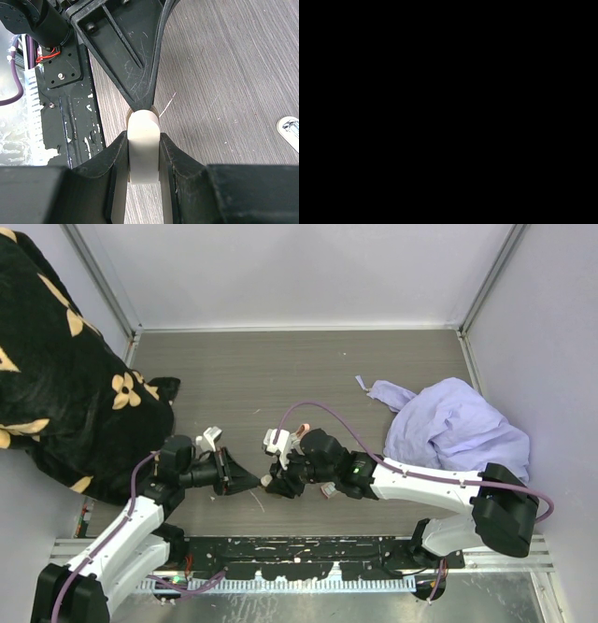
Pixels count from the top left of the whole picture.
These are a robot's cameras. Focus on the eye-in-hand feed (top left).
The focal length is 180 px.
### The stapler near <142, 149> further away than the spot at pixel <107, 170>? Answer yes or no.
yes

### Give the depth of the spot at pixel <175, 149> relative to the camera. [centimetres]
10.3 cm

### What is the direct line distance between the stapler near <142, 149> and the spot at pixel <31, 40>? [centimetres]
36.8 cm

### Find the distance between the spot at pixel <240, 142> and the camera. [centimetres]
25.0 cm

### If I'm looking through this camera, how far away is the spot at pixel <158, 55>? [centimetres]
13.3 cm

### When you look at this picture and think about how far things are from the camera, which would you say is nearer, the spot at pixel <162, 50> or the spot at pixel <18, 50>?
the spot at pixel <162, 50>

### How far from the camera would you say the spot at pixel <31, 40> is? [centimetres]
35.8 cm

